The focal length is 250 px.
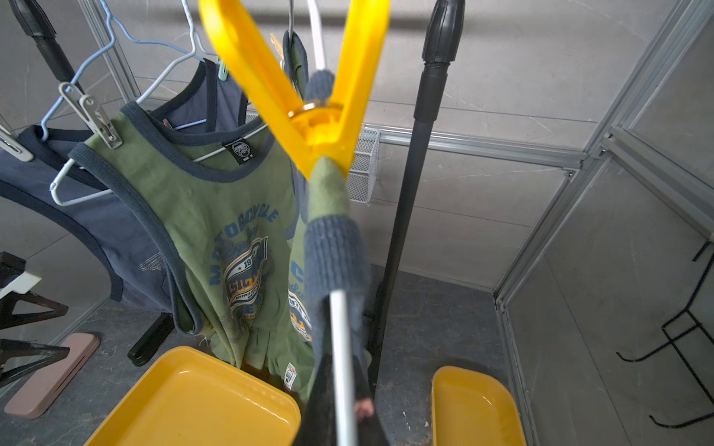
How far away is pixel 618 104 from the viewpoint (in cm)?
46.4

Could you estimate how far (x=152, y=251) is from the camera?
442 mm

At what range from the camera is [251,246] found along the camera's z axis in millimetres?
487

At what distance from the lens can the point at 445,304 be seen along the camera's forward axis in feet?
2.45

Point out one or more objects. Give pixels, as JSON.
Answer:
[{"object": "white hanger", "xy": [340, 328]}]

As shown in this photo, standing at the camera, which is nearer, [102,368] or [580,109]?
[580,109]

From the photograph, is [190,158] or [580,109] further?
[580,109]

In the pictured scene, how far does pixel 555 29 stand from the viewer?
0.44 m

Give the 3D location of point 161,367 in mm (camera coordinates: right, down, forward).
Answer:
(-394, 289, 539)

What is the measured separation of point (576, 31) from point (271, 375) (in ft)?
2.85

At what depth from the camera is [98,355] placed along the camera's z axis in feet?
2.02

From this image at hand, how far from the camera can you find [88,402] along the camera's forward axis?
1.776 ft

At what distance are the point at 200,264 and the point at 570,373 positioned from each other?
72.5 cm

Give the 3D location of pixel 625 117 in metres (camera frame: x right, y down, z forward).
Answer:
(0.520, -0.183, 0.461)

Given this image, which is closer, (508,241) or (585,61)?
(585,61)

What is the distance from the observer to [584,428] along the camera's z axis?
0.45 metres

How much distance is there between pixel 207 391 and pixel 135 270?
0.31 m

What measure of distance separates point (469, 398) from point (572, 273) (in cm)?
34.4
